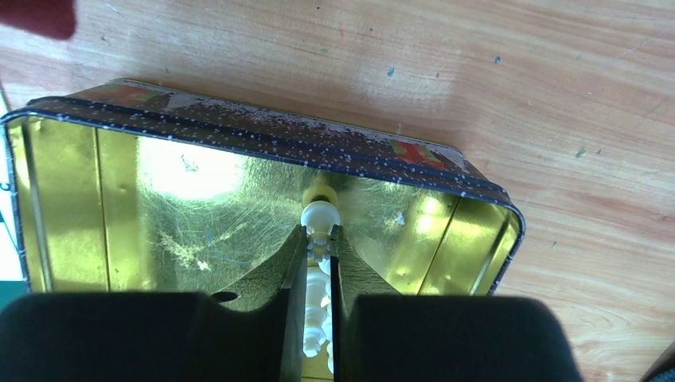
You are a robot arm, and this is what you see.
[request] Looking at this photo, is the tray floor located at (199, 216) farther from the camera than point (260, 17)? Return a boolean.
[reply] true
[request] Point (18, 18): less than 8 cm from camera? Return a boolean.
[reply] false
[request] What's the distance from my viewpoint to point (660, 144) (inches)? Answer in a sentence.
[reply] Relative to the camera, point (660, 144) sits at a depth of 6.5 in.
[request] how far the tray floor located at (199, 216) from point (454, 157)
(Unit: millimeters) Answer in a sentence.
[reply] Taking depth into account, the tray floor located at (199, 216) and point (454, 157) are 122 mm apart.
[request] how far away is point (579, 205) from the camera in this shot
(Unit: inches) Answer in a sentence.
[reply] The distance between the lens and point (579, 205) is 7.1 in.
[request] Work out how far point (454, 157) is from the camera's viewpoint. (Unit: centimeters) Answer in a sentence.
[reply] Along the camera's viewing axis, point (454, 157) is 14.5 cm out.
